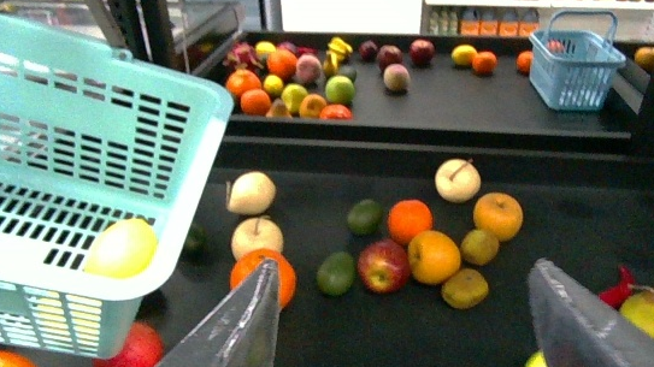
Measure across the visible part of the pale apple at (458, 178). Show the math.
Actual size ≈ 8.8 cm
Edges: (441, 196), (472, 165)
Size in pixels = √((472 - 441)² + (196 - 165)²) = 44 px
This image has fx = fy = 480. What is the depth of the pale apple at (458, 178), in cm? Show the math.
Distance = focal length · actual size / size in pixels = 480 · 8.8 / 44 = 96.0 cm
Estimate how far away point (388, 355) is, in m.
0.658
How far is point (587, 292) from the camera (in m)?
0.082
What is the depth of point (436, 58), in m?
1.771
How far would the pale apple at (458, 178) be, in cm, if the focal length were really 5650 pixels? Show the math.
Distance = focal length · actual size / size in pixels = 5650 · 8.8 / 44 = 1130.0 cm
